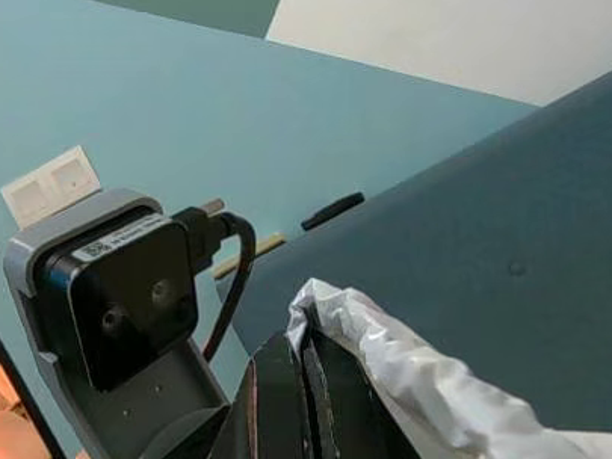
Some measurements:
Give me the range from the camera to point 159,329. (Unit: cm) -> Maybe 18.7 centimetres.
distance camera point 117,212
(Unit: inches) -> It's roughly 7.4 inches from the lens.
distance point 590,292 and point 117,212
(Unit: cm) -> About 85.4 centimetres, straight-line.
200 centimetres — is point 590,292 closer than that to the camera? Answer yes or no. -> yes
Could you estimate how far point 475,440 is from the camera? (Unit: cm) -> 8.1 centimetres from the camera.
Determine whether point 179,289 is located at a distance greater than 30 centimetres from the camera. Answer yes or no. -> no
